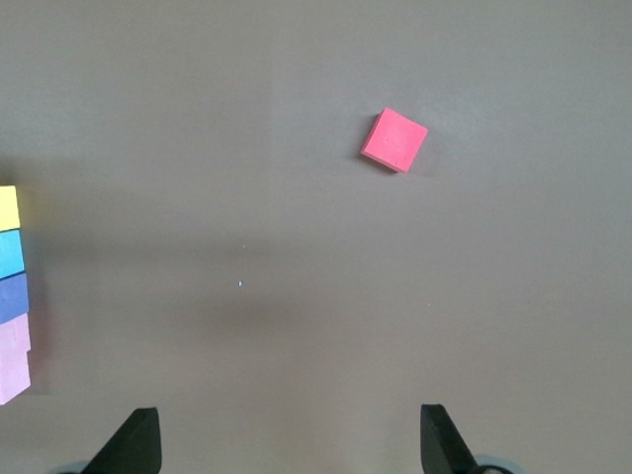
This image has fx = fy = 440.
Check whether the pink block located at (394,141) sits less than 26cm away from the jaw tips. Nope
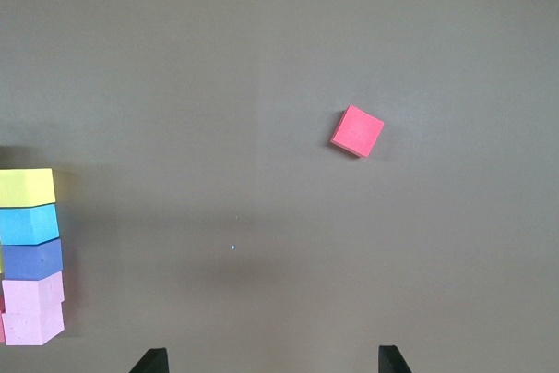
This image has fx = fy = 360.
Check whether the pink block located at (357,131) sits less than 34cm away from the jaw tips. Nope
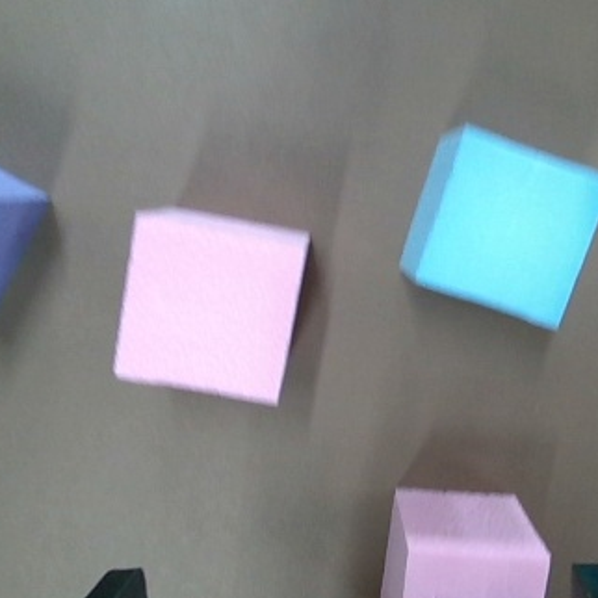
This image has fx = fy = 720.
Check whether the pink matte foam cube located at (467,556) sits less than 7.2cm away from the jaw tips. Nope
